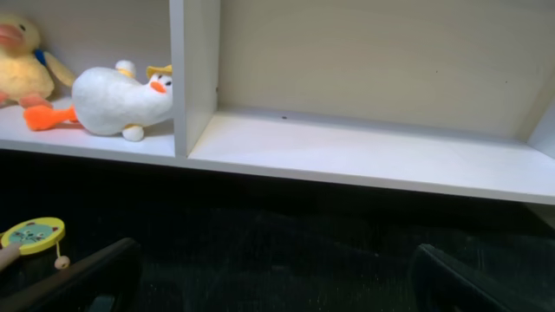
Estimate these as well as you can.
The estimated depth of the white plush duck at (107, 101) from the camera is 0.299 metres.
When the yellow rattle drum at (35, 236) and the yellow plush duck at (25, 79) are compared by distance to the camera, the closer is the yellow rattle drum.
